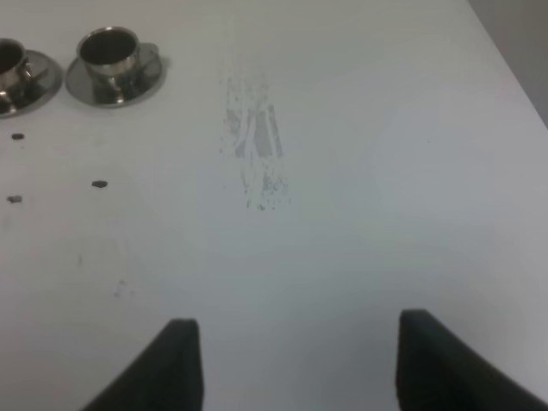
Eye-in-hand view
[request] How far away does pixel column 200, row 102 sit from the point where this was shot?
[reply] Pixel column 200, row 102 sits about 50.1 cm away.
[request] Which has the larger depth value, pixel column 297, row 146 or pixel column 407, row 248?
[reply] pixel column 297, row 146
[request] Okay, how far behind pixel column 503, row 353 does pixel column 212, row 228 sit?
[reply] 6.4 cm farther.
